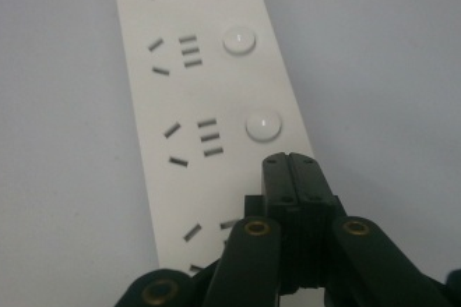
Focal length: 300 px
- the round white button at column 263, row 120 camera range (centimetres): 12.1
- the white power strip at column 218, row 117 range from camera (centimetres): 12.3
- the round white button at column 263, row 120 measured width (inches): 0.5
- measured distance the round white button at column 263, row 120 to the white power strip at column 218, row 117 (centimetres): 1.8
